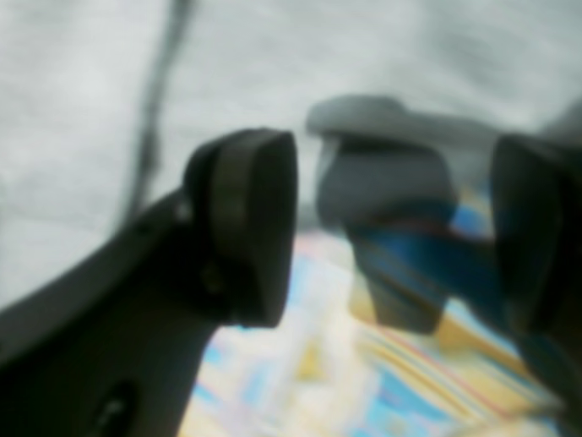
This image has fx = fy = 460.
Operator: Which has the larger depth value, the spot at pixel 474,434 or the spot at pixel 514,68?
Robot: the spot at pixel 474,434
Operator: Of the spot at pixel 405,59 and the spot at pixel 33,79, which one is farther from the camera?
Robot: the spot at pixel 33,79
Operator: Compare the depth of the spot at pixel 406,407 and the spot at pixel 227,281. Which is farther?
Robot: the spot at pixel 406,407
Operator: Camera-to-spot at pixel 463,221 range?
Robot: 122 mm
Operator: How far is the spot at pixel 474,434 to the spot at pixel 33,79?
Robot: 215 mm
Operator: I'm wondering how far the spot at pixel 463,221 is from the spot at pixel 514,68.
Robot: 43 mm
